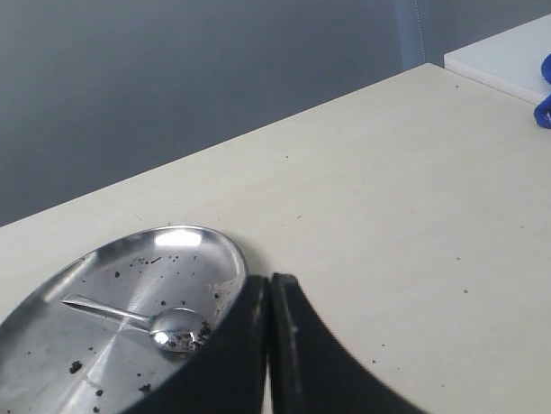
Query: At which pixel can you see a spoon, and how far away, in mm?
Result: 157,326, 388 mm
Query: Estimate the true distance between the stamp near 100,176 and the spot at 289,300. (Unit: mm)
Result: No stamp in view.
